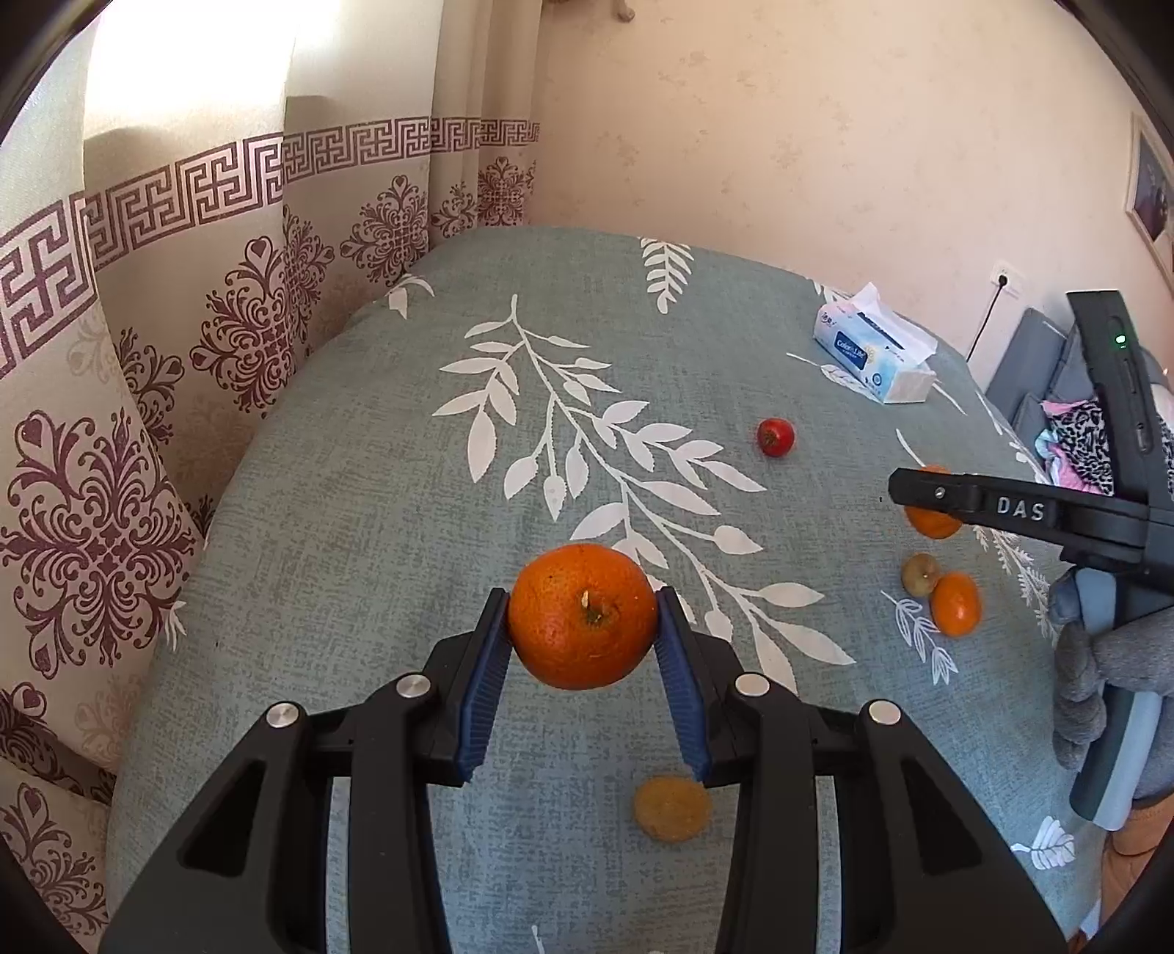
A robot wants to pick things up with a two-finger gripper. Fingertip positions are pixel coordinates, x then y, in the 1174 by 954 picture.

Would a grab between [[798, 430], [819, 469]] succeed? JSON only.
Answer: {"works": false, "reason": "misses"}

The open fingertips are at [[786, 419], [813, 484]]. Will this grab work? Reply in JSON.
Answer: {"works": false, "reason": "slips"}

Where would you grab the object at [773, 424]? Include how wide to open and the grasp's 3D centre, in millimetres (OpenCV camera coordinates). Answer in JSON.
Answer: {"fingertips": [[762, 413], [784, 478]], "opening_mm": 67, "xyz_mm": [133, -28, 293]}

